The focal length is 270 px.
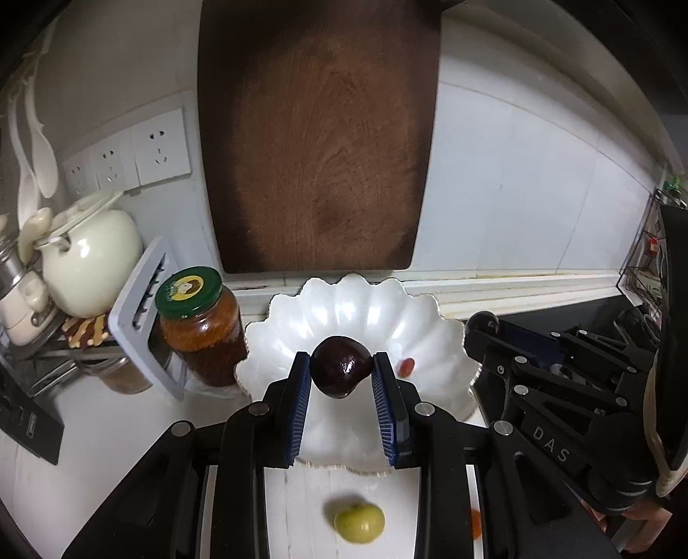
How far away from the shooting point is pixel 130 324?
0.671 ft

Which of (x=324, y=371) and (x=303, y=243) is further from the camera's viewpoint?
(x=303, y=243)

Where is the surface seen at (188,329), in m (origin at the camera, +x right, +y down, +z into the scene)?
(-0.159, 0.039, 0.243)

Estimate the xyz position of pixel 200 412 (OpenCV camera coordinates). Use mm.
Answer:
(-184, 158, 287)

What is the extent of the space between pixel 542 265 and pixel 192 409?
686mm

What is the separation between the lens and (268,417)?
74mm

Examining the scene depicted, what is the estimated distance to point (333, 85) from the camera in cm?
21.3

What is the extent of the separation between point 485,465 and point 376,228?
0.30 meters

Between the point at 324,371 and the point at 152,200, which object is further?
the point at 152,200

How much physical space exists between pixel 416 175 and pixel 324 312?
22.9cm

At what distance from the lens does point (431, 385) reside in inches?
12.35

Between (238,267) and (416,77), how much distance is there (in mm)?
330

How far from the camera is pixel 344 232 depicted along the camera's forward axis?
0.33 metres

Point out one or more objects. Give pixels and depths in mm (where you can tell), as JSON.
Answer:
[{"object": "brown cutting board", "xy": [318, 142], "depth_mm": 255}, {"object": "cream teapot", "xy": [93, 267]}, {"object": "grey rack", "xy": [144, 318], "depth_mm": 237}, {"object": "small red fruit", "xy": [406, 366], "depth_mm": 330}, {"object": "orange fruit", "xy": [475, 523]}, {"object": "dark red plum", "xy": [341, 364], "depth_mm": 109}]

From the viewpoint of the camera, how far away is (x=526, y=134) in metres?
0.27

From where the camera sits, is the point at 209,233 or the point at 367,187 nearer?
the point at 367,187

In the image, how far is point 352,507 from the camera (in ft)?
0.62

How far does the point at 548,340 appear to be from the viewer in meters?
0.12
